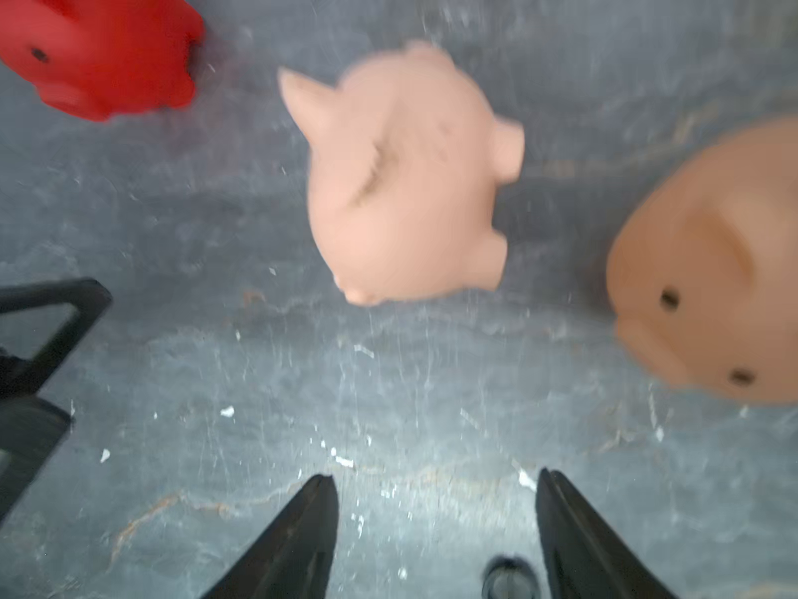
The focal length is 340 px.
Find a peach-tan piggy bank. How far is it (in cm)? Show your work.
Position in the image: (414, 152)
Edges: (307, 195), (524, 151)
Size in pixels = √((524 − 307)² + (195 − 151)²) = 221 px
Real size ≈ 9.9 cm
Depth = focal length × real size / size in pixels = 340 × 9.9 / 221 = 15.2 cm
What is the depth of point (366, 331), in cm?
23.9
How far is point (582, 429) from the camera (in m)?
0.212
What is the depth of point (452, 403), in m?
0.227
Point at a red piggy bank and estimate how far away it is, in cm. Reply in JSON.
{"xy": [102, 55], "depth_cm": 20.8}
